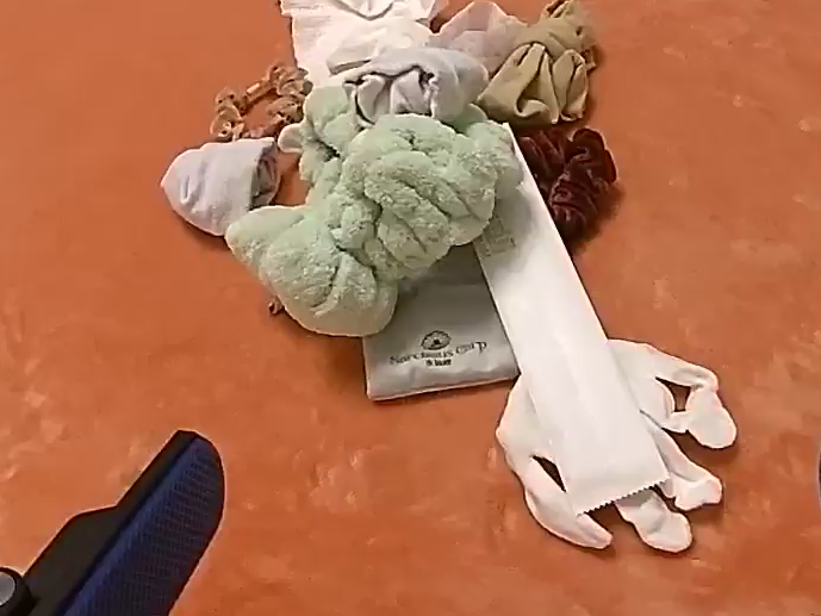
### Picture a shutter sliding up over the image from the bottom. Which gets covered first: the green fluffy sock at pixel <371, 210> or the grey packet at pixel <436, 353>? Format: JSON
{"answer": "the grey packet"}

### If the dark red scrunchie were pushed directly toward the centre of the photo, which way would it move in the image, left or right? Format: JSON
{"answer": "left"}

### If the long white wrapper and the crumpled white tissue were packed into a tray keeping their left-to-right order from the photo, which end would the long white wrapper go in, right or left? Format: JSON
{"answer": "right"}

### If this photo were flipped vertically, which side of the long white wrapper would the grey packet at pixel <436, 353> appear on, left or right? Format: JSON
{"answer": "left"}

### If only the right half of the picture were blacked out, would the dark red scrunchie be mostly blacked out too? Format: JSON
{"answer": "yes"}

